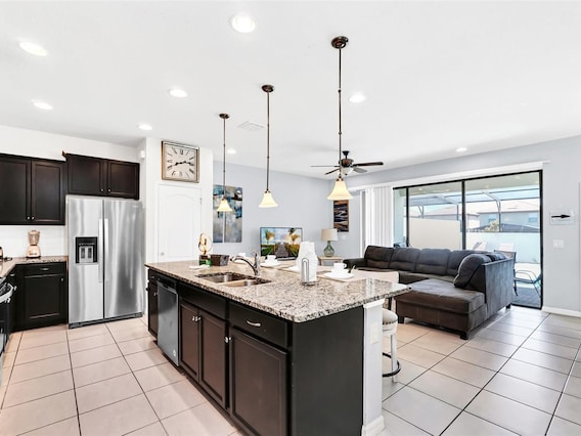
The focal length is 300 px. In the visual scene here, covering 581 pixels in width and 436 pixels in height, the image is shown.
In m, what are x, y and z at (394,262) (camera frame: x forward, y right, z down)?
(6.25, 2.11, 0.91)

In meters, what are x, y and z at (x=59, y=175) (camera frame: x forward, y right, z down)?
(4.16, -3.22, -0.59)

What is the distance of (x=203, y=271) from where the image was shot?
9.42 ft

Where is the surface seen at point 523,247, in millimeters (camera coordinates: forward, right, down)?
(5447, 4091, 515)

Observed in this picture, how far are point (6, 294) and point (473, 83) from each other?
4.51 m

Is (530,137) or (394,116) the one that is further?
(530,137)

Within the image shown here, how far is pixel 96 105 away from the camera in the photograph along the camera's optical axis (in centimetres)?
330

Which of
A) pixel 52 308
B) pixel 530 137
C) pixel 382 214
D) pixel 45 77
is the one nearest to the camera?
pixel 45 77

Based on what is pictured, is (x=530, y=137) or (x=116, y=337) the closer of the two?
(x=116, y=337)

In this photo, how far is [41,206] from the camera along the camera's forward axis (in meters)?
4.03

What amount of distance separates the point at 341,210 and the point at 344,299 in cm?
634

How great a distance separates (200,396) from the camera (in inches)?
93.3

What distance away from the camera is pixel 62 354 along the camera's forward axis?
3108 mm

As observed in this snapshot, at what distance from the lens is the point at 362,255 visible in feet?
24.4

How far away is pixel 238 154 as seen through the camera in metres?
5.48

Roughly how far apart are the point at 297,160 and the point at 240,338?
457 cm

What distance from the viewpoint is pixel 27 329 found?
377 centimetres

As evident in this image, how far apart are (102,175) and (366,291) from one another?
4.24 meters

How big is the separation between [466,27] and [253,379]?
266cm

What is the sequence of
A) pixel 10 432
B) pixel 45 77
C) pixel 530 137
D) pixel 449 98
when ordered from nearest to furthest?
pixel 10 432, pixel 45 77, pixel 449 98, pixel 530 137

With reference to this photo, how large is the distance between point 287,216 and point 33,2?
5.78 meters

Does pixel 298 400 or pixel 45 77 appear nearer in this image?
pixel 298 400

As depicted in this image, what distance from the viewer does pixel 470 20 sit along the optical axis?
2.02 m
